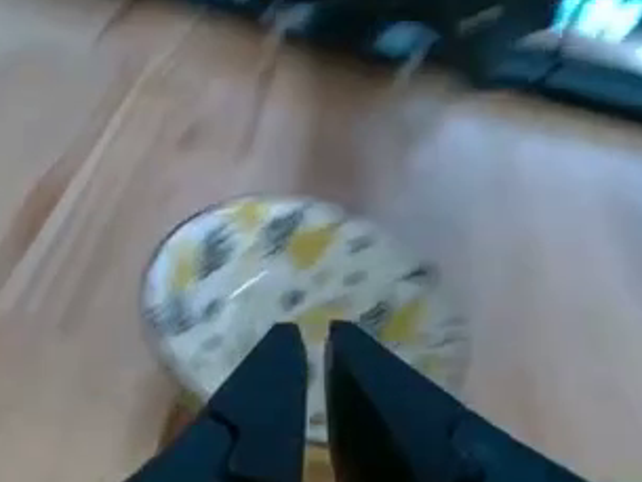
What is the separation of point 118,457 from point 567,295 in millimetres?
252

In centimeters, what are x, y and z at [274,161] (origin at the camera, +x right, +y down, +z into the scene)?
(-2.8, -4.8, 40.9)

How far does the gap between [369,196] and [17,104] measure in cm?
21.6

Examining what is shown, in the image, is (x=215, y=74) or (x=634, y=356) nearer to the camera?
(x=634, y=356)

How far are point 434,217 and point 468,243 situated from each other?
0.025m

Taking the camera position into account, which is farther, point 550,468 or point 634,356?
point 634,356

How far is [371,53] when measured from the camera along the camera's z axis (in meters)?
0.539

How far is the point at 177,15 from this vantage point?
52.0cm

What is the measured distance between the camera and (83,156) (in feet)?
1.214

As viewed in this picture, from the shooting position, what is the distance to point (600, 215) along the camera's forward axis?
45.0 centimetres

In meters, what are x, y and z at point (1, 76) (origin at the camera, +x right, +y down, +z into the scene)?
(-0.199, -0.102, 0.407)

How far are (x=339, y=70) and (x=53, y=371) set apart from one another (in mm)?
326

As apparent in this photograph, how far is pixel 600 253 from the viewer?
1.374 ft

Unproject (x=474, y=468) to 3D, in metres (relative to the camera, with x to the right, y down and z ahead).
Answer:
(0.014, 0.020, 0.063)

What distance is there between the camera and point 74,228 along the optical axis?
0.328 metres

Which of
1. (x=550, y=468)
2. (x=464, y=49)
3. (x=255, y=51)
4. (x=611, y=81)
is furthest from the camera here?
(x=611, y=81)

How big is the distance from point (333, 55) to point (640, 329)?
11.35 inches

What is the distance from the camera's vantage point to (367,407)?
3.05 inches

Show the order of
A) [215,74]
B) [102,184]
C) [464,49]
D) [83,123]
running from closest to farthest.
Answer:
[464,49]
[102,184]
[83,123]
[215,74]

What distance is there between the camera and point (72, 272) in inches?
12.10

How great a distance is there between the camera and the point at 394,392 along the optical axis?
8.0 centimetres

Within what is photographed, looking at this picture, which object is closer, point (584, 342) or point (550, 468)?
point (550, 468)

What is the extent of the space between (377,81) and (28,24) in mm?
254
